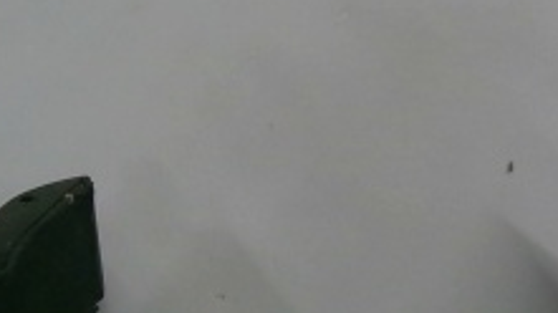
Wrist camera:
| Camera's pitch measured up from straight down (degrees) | 29 |
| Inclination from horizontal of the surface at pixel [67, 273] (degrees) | 86 |
